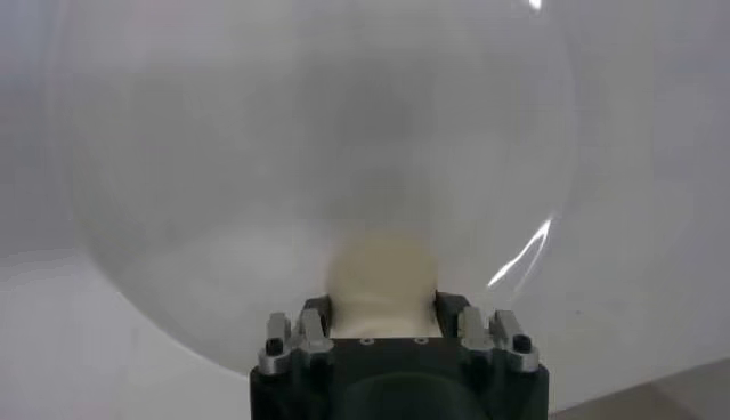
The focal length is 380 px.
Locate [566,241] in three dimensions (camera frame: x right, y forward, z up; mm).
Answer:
(153, 287, -19)

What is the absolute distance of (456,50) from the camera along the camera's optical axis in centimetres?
24.6

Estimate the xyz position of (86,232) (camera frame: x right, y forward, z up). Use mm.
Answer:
(-157, 207, -8)

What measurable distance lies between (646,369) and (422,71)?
0.319 metres

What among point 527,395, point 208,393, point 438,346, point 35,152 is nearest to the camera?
point 527,395

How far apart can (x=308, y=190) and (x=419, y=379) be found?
0.457 ft

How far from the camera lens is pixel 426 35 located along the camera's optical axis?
24.2cm

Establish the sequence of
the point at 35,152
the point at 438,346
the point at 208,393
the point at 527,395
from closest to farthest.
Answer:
the point at 527,395, the point at 438,346, the point at 35,152, the point at 208,393

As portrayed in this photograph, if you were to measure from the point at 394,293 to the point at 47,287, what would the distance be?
0.202 metres

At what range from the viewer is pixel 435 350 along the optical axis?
0.511ft

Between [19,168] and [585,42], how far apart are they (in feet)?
1.233

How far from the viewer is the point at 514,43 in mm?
245

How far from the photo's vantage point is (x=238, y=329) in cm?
23.6

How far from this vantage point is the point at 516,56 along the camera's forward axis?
24.8 cm

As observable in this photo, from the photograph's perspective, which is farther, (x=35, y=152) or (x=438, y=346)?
(x=35, y=152)

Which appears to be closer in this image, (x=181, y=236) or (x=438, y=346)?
(x=438, y=346)

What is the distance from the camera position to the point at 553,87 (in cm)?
25.3

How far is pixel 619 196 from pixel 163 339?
1.142 feet

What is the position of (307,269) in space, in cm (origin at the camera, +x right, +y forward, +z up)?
(-3.9, 24.2, -3.4)

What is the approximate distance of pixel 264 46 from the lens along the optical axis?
0.730 ft

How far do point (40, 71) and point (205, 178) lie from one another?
0.338 ft

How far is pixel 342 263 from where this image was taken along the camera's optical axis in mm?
229
